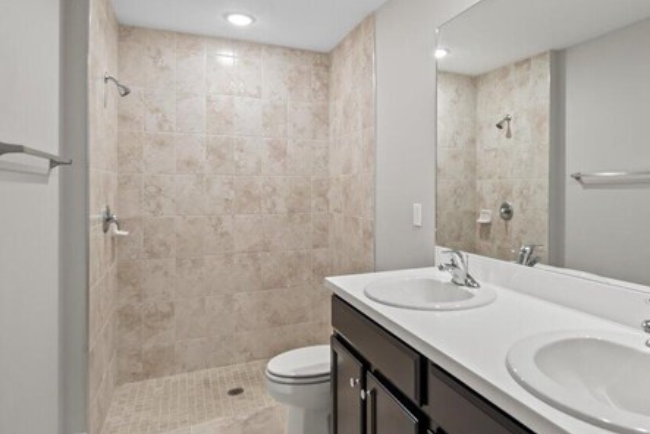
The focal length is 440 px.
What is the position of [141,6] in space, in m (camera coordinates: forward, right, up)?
(2.64, -1.06, 1.24)

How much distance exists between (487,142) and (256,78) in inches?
79.1

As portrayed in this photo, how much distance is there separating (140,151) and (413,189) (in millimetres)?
1846

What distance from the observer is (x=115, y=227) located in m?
2.69

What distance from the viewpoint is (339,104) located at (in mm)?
3150

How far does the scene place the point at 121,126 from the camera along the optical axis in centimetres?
294

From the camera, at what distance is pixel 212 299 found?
3208mm

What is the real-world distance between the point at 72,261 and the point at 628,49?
2343 mm

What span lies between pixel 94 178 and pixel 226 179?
3.32 ft

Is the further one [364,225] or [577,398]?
[364,225]

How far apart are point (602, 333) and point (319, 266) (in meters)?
2.52

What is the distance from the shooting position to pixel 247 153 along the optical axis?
3215mm

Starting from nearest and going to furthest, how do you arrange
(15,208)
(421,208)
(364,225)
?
(15,208) < (421,208) < (364,225)

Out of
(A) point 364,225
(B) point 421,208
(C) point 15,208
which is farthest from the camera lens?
(A) point 364,225

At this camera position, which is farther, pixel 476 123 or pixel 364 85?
pixel 364 85

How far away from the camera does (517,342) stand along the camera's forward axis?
101 centimetres

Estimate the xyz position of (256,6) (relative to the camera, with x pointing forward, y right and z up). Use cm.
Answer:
(257, -40, 125)

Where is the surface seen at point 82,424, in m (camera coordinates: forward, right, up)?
(2.22, -1.10, -0.95)

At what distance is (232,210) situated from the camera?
3213 mm

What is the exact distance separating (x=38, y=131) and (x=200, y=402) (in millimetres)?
1761

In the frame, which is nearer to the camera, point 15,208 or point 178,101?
point 15,208

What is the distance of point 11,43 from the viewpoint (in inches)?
59.3

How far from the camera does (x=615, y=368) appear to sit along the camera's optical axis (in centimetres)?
98
